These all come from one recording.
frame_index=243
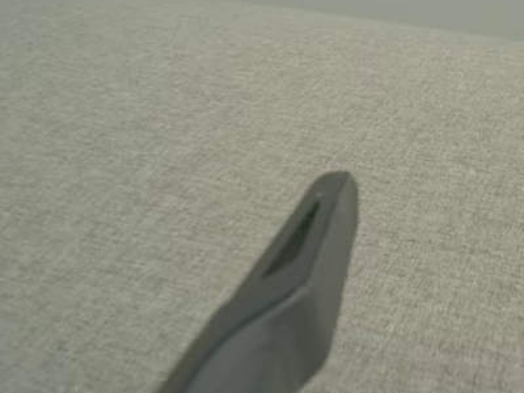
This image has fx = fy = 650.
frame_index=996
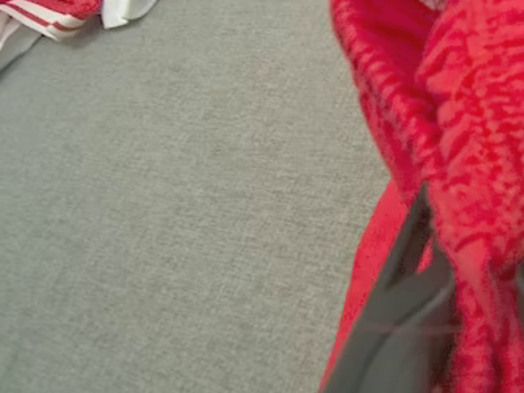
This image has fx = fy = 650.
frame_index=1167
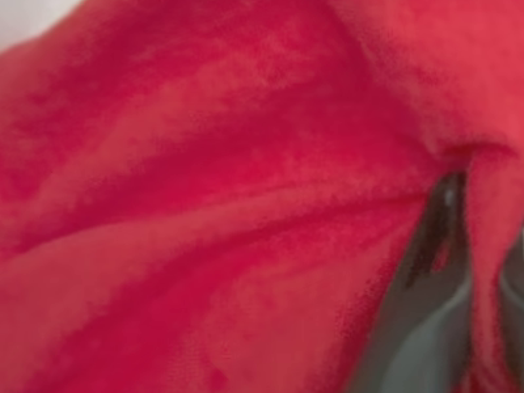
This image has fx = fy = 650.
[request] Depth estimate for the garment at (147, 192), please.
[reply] around 6.1 in
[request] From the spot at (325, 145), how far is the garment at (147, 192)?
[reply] around 1.6 in
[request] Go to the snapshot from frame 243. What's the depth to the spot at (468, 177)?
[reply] around 8.3 in
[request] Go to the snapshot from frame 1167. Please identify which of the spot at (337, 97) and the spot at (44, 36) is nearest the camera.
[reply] the spot at (337, 97)
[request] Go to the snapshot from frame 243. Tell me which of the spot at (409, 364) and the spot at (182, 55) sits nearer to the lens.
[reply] the spot at (409, 364)
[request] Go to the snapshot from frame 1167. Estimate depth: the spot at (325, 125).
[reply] around 5.4 in
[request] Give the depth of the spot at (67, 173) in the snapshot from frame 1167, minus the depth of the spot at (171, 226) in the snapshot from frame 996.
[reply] -4.3 in
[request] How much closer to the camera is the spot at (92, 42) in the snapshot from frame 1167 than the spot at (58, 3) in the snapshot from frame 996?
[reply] 10.6 in
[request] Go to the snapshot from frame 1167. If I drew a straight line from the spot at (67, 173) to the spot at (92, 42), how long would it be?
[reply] around 1.2 in
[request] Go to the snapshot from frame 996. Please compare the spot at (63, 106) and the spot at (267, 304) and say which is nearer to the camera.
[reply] the spot at (267, 304)
